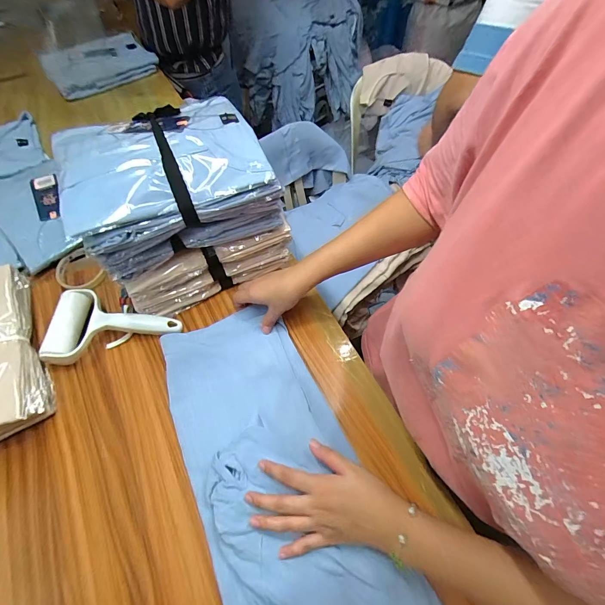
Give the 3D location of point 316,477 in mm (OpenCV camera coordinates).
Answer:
(16, 191, 364)

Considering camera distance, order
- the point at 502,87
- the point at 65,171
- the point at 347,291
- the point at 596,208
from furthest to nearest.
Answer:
1. the point at 347,291
2. the point at 65,171
3. the point at 502,87
4. the point at 596,208

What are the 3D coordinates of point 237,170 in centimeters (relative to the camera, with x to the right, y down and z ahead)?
(-8.2, -16.9, 42.5)

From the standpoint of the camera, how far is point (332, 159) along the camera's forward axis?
3.610 feet

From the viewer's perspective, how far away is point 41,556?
15.42 inches

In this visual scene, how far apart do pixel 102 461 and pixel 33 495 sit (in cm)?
8.8

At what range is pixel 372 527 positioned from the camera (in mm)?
336

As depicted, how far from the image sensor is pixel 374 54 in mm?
2330

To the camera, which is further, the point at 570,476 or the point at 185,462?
the point at 185,462

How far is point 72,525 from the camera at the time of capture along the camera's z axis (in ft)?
1.325

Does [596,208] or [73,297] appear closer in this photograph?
[596,208]

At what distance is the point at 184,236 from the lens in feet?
1.502

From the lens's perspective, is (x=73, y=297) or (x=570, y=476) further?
(x=73, y=297)

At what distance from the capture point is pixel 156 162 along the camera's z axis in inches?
16.31

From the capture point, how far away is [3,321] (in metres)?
0.475

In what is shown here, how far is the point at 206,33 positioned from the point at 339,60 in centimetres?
80.5

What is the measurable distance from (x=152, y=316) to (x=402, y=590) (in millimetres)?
468

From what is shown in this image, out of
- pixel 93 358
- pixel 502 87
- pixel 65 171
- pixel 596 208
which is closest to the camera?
pixel 596 208

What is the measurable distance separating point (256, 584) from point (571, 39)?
0.499 m

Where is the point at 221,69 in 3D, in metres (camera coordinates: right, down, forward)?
(-0.252, -0.725, 1.041)

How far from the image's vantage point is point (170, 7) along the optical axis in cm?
75.5

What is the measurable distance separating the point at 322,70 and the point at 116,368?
4.954 feet

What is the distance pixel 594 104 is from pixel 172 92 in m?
1.069
